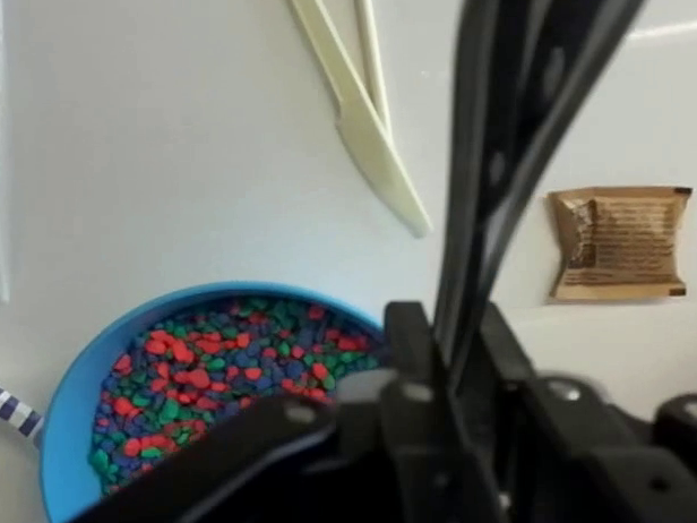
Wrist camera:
Estimate the camera's range to the spoon.
Looks like 127 mm.
Is the brown packet's width bigger than 74 mm?
No.
If I'm looking through this camera, how far away is the pale knife?
About 344 mm.
